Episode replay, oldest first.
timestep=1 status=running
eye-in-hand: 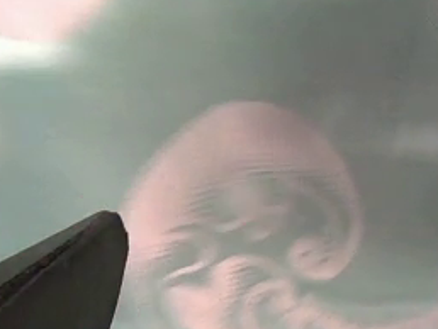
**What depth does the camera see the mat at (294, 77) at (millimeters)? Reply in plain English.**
Estimated at 210 mm.

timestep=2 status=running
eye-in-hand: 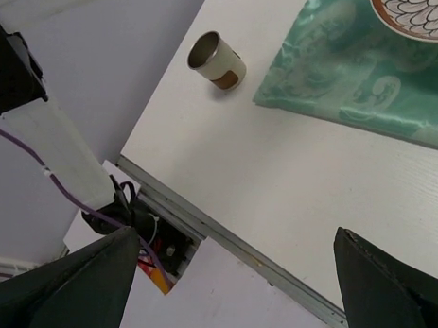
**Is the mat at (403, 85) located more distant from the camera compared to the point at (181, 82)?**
no

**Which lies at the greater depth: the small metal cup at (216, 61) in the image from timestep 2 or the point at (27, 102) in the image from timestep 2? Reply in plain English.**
I'd go with the small metal cup at (216, 61) in the image from timestep 2.

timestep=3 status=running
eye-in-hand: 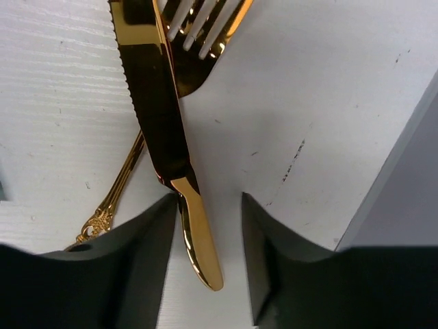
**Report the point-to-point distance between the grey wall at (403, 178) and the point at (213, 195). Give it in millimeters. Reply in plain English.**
About 115 mm, straight-line.

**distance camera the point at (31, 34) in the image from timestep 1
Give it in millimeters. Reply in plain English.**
That's 223 mm.

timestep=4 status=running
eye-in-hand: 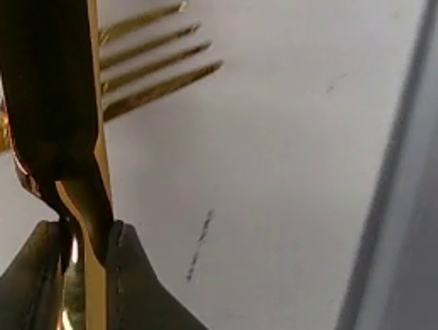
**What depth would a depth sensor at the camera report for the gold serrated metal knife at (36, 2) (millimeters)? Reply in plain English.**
105 mm from the camera.

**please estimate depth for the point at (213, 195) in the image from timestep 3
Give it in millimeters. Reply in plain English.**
It's about 151 mm away.

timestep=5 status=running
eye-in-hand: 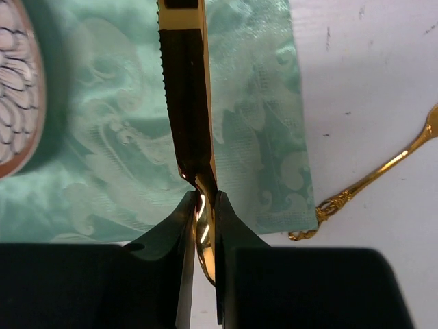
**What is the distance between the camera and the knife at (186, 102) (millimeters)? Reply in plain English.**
It's 113 mm away.

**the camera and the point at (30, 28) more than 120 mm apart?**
yes

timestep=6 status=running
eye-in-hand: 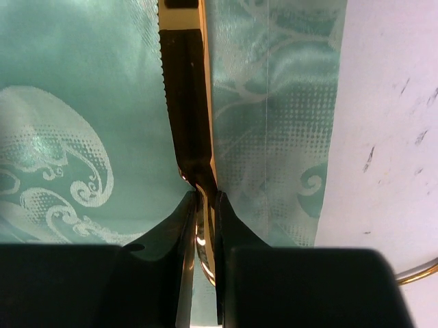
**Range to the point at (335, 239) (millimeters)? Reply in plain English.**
Around 170 mm.

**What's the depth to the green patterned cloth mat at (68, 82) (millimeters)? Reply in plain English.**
Roughly 121 mm from the viewpoint.

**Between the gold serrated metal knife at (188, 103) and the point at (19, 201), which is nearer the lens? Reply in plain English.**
It's the gold serrated metal knife at (188, 103).

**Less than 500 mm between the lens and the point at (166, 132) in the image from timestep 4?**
yes

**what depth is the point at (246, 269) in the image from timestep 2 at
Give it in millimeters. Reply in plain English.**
About 522 mm from the camera.

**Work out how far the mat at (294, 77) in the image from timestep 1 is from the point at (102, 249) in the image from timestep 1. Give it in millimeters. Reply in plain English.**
It's about 95 mm.

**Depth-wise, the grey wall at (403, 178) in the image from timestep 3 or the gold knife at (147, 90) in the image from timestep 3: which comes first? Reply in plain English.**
Looks like the gold knife.

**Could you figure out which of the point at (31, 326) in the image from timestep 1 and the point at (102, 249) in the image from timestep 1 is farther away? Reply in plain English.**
The point at (102, 249) in the image from timestep 1 is the more distant one.

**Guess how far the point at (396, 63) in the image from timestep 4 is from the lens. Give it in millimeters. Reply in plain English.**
The point at (396, 63) in the image from timestep 4 sits about 210 mm away.

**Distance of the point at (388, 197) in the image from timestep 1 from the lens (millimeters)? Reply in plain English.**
223 mm.

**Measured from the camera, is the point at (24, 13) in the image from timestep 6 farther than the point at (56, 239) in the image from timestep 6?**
no

